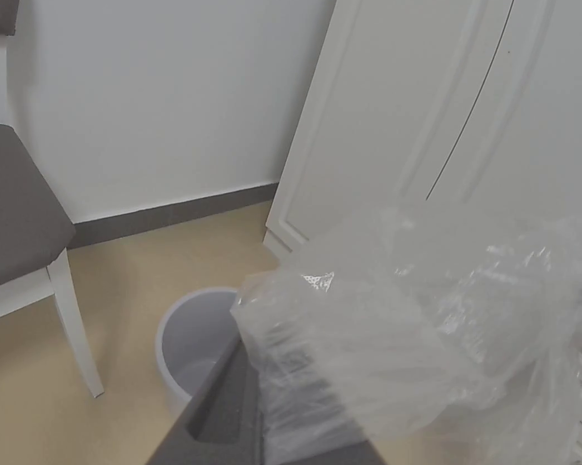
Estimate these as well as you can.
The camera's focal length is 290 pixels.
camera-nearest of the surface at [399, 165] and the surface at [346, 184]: the surface at [399, 165]
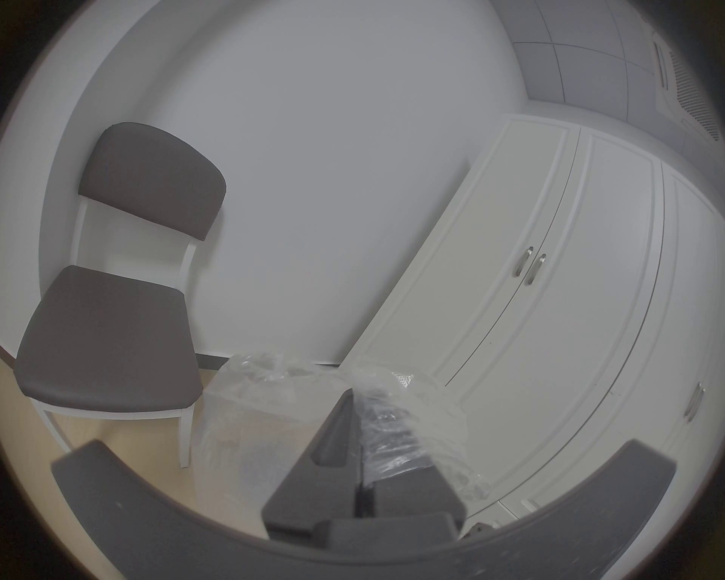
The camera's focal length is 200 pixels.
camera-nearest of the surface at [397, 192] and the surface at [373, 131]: the surface at [373, 131]
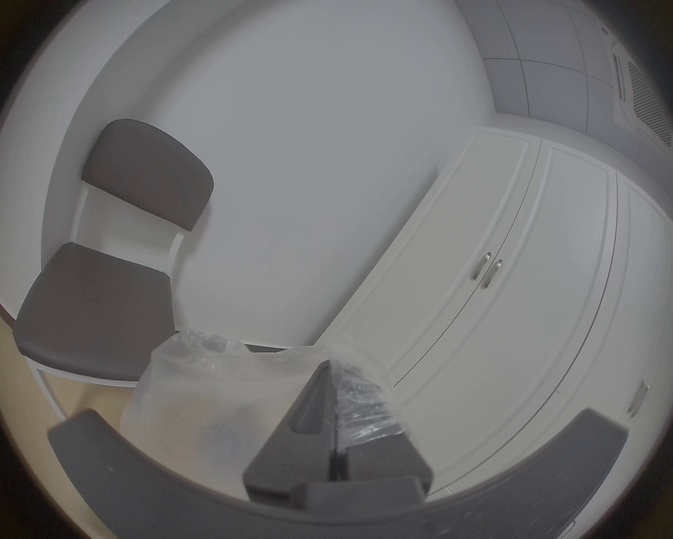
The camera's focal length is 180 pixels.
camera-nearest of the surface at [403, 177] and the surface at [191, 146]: the surface at [191, 146]
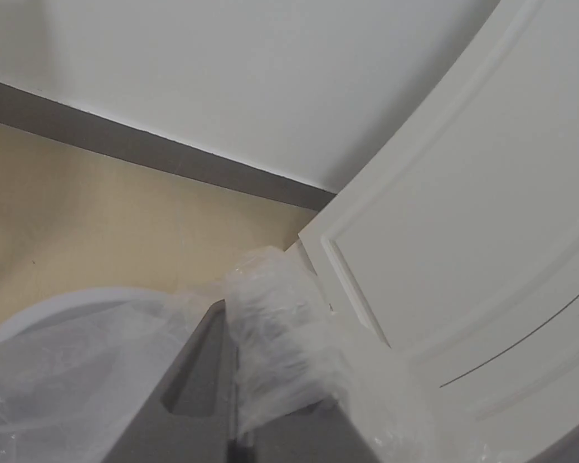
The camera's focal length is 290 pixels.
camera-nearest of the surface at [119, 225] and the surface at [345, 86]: the surface at [119, 225]
